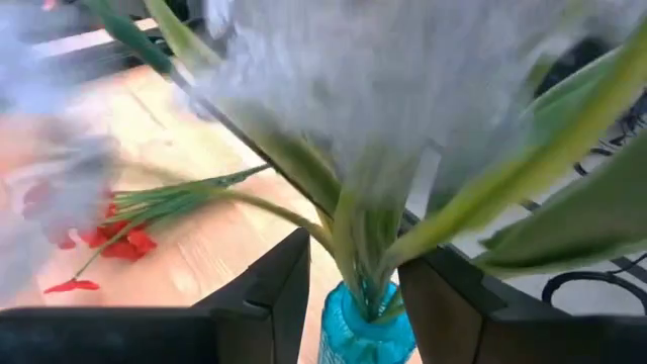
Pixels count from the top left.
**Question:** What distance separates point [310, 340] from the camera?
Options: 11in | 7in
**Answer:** 11in

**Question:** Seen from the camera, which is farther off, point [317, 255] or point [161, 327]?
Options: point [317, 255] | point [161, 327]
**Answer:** point [317, 255]

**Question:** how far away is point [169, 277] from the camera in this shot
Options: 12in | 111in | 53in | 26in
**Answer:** 12in

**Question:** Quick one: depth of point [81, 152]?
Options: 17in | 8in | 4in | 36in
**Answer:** 17in

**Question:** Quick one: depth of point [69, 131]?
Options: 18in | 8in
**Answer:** 18in

